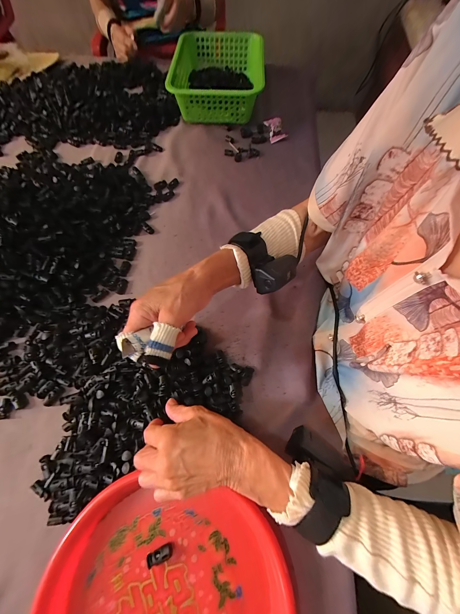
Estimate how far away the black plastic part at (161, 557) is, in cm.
26.5
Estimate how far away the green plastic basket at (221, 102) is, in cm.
60.9
